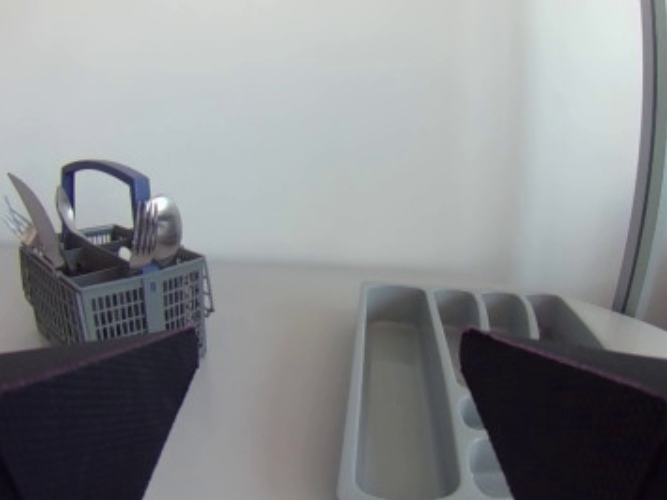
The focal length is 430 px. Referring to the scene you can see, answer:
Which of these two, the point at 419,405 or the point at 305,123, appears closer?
the point at 419,405

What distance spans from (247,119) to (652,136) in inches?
28.28

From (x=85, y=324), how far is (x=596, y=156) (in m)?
0.944

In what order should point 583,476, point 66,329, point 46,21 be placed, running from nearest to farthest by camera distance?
1. point 583,476
2. point 66,329
3. point 46,21

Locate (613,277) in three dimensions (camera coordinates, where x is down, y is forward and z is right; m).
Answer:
(0.073, 0.861, 0.665)

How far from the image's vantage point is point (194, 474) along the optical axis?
0.286 m

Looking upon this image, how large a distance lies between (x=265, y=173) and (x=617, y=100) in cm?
77.1

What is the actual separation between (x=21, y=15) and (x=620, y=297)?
1348 mm

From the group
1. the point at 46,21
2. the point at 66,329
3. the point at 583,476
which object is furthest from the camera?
the point at 46,21

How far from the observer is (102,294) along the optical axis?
33.4 centimetres

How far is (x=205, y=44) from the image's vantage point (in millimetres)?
705

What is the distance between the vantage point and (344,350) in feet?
1.652

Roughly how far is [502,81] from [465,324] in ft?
1.608

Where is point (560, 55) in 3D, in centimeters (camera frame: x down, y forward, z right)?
(-39.3, 72.1, 46.7)

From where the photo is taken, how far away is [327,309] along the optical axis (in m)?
0.621

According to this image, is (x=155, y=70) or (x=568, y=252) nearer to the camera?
(x=155, y=70)

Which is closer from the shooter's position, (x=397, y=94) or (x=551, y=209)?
(x=397, y=94)

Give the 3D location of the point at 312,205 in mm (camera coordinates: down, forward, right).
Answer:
(-82, 797, -39)

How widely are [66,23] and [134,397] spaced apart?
0.934 m

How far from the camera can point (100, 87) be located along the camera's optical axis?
0.717 metres

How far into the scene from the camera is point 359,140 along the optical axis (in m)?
0.765

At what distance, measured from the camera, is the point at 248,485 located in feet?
0.924

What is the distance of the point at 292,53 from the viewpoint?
716 millimetres
